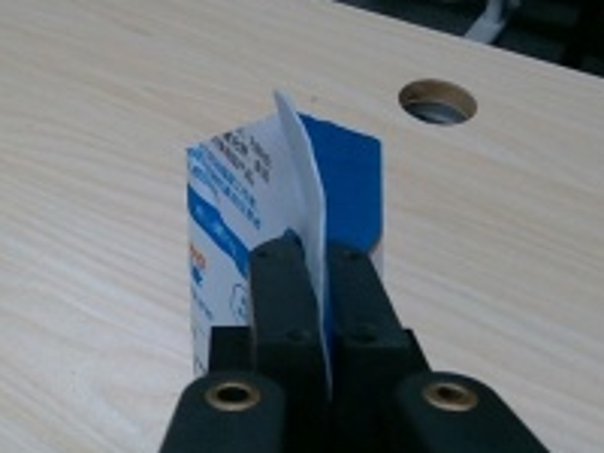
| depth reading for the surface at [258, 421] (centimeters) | 6.6 |
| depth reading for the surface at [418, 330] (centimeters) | 30.5 |
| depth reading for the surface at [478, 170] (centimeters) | 38.7 |
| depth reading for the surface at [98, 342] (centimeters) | 28.8 |
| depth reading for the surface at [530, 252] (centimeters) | 34.5 |
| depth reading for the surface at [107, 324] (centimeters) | 29.6 |
